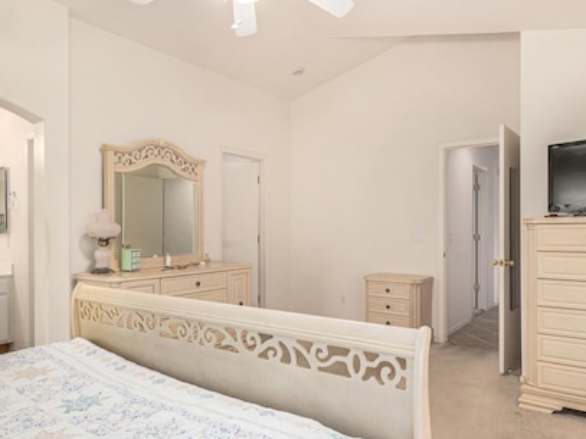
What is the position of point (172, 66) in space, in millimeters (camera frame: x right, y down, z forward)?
(-1114, -1394, 4219)

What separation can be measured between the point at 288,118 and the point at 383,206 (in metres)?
1.70

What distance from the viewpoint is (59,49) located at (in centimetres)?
322

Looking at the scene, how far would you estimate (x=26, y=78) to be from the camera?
3032mm

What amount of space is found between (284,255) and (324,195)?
903 millimetres

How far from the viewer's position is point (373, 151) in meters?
5.16

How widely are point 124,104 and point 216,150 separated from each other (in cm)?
110

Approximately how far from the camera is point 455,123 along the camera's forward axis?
4.67m

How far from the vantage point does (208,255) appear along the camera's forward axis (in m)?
4.47

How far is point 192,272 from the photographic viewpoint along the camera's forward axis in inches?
146

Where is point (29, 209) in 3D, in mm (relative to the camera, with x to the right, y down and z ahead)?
(-2443, -86, 4174)

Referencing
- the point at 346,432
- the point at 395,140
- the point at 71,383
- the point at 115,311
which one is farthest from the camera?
the point at 395,140

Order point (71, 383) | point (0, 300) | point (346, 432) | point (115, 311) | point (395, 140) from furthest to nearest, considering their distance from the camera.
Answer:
point (395, 140), point (0, 300), point (115, 311), point (71, 383), point (346, 432)

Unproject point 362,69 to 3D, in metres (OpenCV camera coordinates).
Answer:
(0.79, -1.70, 5.25)

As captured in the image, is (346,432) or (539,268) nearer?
(346,432)

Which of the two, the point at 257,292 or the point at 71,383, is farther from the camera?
the point at 257,292

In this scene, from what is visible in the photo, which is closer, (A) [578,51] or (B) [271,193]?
(A) [578,51]

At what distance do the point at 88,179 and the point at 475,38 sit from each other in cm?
379

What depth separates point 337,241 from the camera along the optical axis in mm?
5350

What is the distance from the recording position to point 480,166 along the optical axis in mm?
6294

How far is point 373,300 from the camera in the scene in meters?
4.67

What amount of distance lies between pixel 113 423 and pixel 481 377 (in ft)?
10.3

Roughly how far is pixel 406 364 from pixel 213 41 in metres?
3.64
